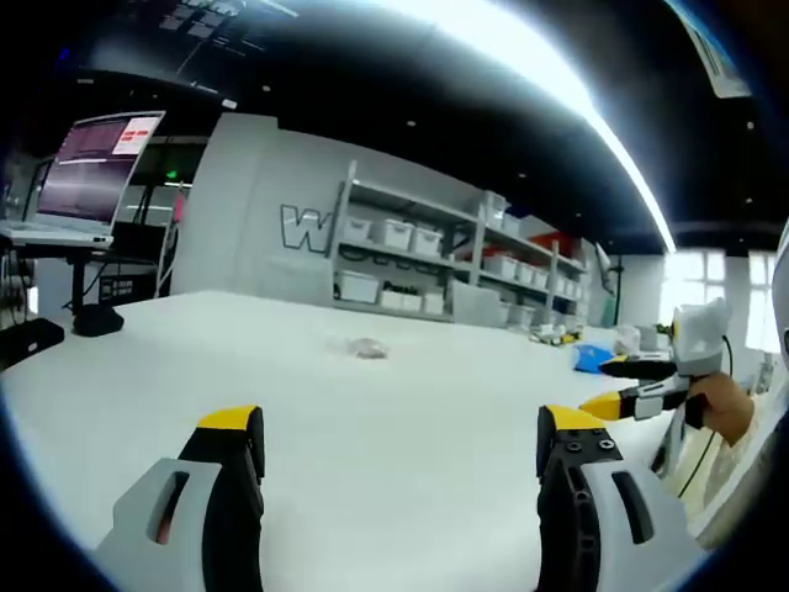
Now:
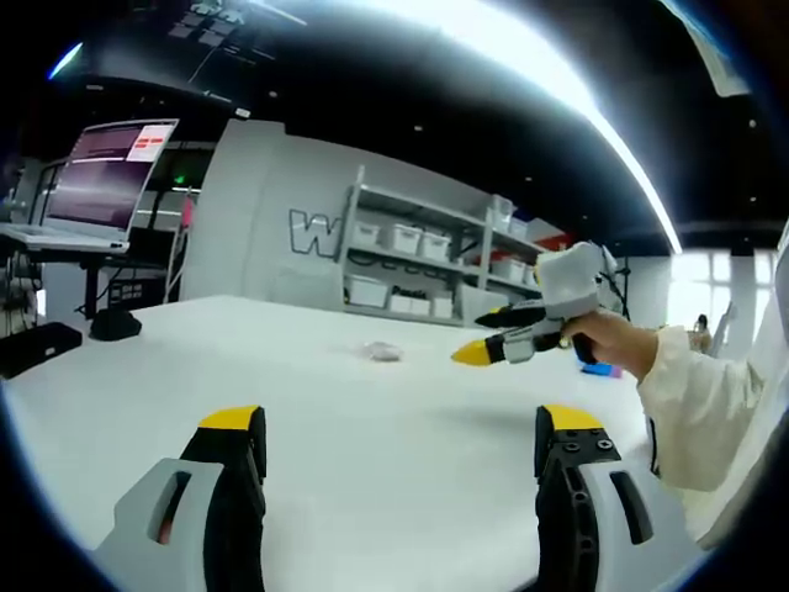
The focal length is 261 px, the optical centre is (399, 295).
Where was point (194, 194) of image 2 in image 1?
[185, 189]
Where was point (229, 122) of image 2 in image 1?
[222, 117]
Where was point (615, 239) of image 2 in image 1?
[609, 237]
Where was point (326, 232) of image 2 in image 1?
[317, 227]
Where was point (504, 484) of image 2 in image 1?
[491, 494]
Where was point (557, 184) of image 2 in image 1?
[551, 181]
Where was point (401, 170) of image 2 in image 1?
[393, 165]
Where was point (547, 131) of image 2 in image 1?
[542, 128]
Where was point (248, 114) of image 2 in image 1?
[235, 105]
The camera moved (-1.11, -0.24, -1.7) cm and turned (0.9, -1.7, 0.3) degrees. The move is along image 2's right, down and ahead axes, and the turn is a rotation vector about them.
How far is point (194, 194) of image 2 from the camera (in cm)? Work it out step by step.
In image 1: (185, 189)
Lens distortion: too large to triangulate
Estimated depth ≈ 213.8 cm
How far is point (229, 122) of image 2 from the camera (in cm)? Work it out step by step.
In image 1: (222, 117)
Lens distortion: too large to triangulate
Estimated depth ≈ 218.2 cm
